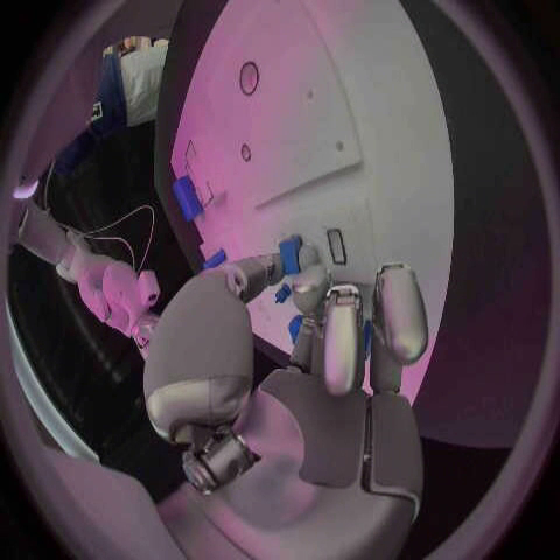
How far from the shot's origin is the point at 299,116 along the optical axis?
79mm

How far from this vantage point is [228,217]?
199 millimetres

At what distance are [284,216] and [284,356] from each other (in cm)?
29.9

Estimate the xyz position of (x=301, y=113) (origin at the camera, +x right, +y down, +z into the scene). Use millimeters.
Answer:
(12, -82, 77)

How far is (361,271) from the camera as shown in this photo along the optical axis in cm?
10.7

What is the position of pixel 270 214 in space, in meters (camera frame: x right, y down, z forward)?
(-0.012, -0.050, 0.147)

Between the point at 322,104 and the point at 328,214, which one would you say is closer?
the point at 322,104

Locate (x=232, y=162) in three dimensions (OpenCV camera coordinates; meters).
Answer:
(-0.049, -0.093, 0.137)

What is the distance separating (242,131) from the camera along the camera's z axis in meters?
0.11

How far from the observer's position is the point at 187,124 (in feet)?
0.50

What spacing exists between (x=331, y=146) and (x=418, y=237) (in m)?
0.07

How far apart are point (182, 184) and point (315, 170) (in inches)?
8.86

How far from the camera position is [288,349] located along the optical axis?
0.29 meters

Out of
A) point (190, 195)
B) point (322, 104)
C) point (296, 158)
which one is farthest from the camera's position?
point (190, 195)

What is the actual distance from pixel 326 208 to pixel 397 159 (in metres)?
0.05

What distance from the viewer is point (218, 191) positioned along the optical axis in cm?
16.8

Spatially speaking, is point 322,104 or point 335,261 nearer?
point 322,104

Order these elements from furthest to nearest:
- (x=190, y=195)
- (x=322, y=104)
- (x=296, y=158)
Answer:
(x=190, y=195)
(x=296, y=158)
(x=322, y=104)

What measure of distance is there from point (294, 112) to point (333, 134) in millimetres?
29

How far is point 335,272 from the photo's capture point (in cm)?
12.3

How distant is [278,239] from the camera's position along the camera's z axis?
151 millimetres
